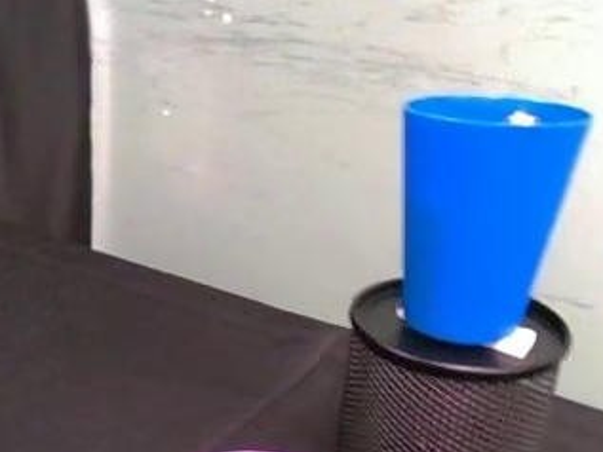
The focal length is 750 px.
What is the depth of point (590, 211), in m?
0.682
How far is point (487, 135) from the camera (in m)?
0.233
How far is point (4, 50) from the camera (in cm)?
89.2
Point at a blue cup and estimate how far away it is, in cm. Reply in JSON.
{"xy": [491, 160], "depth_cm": 23.7}
